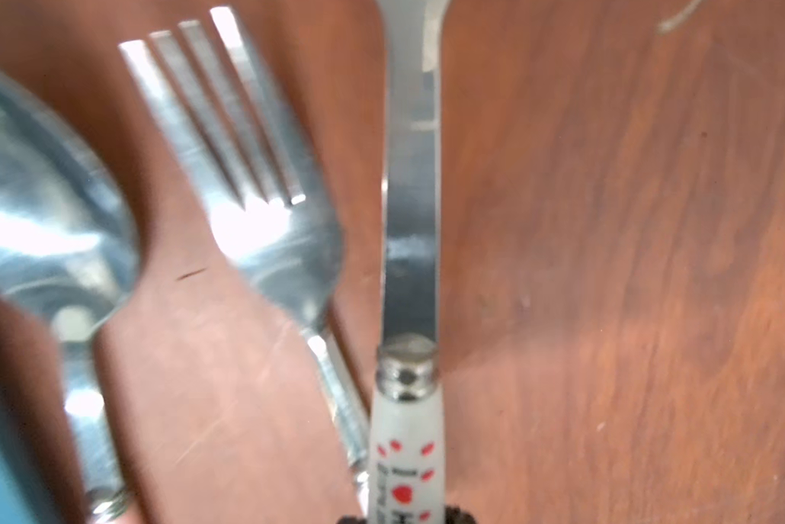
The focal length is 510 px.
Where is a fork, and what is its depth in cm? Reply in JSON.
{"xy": [262, 192], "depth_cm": 9.6}
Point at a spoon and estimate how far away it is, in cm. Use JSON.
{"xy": [18, 198], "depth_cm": 8.2}
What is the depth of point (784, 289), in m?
0.11
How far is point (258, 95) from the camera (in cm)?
8.9
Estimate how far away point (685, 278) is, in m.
0.11
